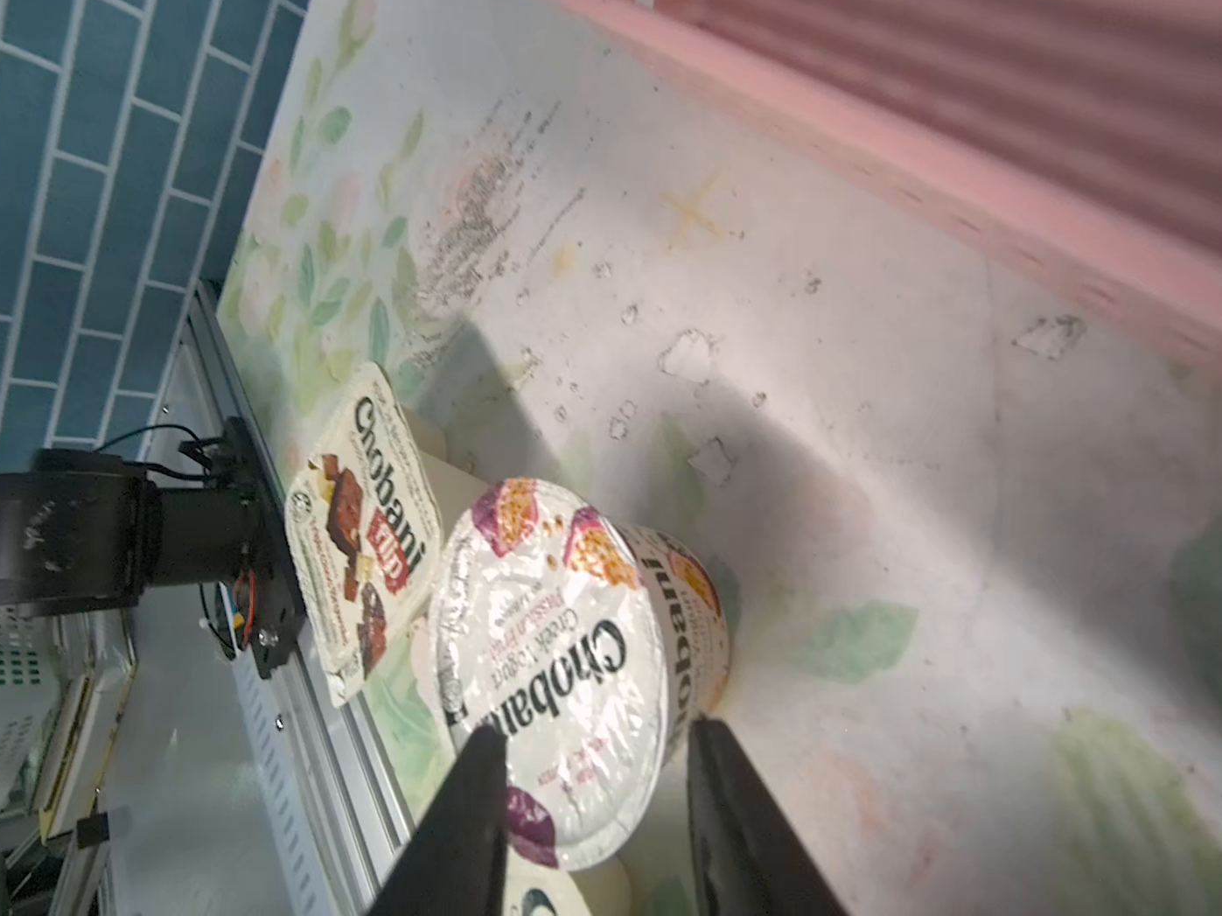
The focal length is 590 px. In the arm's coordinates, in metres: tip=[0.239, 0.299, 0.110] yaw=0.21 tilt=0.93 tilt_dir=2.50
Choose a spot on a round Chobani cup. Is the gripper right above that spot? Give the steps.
Round Chobani cup: at (577, 618)
Where the gripper would land: (813, 657)
Offset right in the picture ≈ -0.037 m
Offset up in the picture ≈ 0.012 m
Picture right, in the arm's axes = (cos(yaw), sin(yaw)) = (cos(0.21), sin(0.21)) = (0.978, 0.208)
Picture up, in the arm's axes = (-sin(yaw), cos(yaw)) = (-0.208, 0.978)
Move = offset right × picture right + offset up × picture up = -0.037 × (0.978, 0.208) + 0.012 × (-0.208, 0.978) = (-0.039, 0.004) m
Goal = tip + move = (0.239, 0.299) + (-0.039, 0.004) = (0.200, 0.303) m
Distance to move = √((-0.039)² + 0.004²) = 0.039 m
Lined up (within 0.02 m)? 0.039 ≥ 0.02, so no
